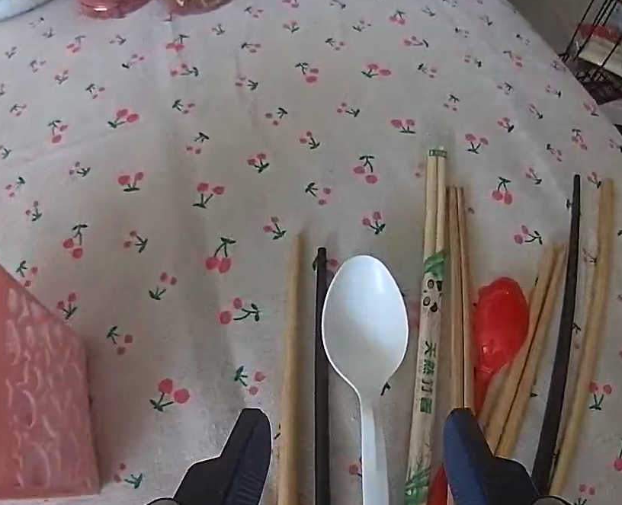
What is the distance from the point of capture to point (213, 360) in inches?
7.62

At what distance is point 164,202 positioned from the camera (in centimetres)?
22.7

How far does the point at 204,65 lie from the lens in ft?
0.89

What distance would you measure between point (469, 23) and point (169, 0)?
0.22 m

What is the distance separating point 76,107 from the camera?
9.82 inches

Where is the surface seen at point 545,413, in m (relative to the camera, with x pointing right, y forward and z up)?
(0.109, 0.189, -0.074)

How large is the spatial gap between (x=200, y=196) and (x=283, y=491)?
14.4cm

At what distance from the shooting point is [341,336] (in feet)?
0.64

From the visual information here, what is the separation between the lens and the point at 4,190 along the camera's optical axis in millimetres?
222

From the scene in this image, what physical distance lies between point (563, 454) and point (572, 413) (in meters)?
0.02

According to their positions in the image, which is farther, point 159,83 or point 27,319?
point 159,83

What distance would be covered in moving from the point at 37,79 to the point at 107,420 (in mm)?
225

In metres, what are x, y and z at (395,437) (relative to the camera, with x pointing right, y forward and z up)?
(0.035, 0.184, -0.078)

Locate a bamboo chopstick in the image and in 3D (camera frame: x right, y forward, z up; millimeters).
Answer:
[289, 474], at (-10, 169, -87)

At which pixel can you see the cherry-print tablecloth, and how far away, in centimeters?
(190,109), 25.4 centimeters

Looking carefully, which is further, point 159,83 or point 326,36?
point 326,36

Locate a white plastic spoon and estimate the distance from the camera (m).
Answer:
[365, 337], 0.194 m

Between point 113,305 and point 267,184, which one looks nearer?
point 113,305

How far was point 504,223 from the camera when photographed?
0.24 metres

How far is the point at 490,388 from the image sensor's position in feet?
0.63
